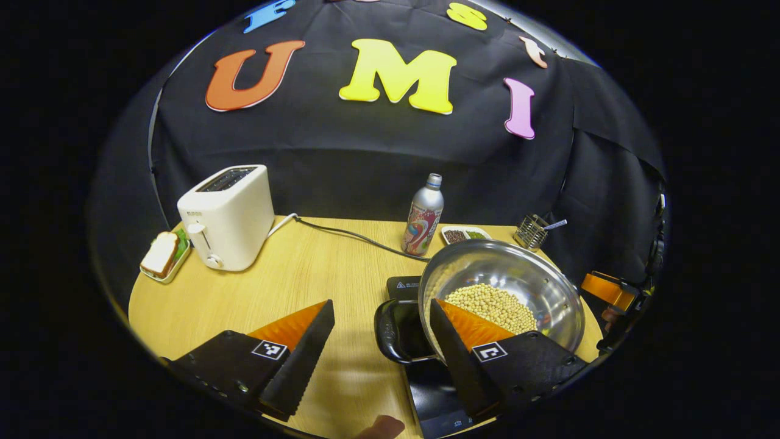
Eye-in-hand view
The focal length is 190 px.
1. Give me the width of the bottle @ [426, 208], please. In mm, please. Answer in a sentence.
A grasp on the bottle @ [426, 208] requires a jaw opening of about 52 mm.
